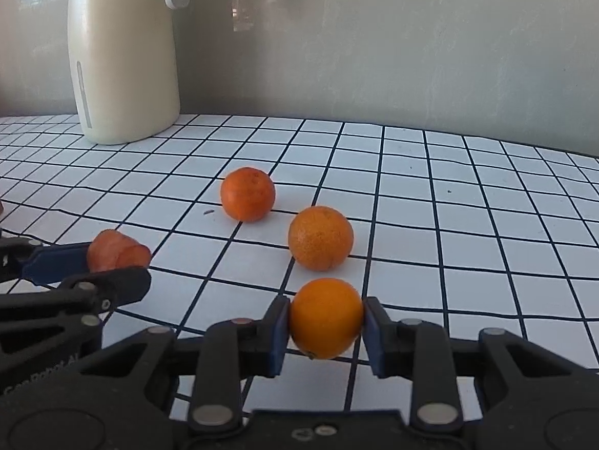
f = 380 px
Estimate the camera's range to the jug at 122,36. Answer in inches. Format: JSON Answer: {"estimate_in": 13.3}
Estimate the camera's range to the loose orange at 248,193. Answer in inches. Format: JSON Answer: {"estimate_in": 10.2}
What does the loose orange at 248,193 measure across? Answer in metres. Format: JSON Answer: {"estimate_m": 0.040}
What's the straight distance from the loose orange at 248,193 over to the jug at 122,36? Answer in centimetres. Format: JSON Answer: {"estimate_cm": 25.3}
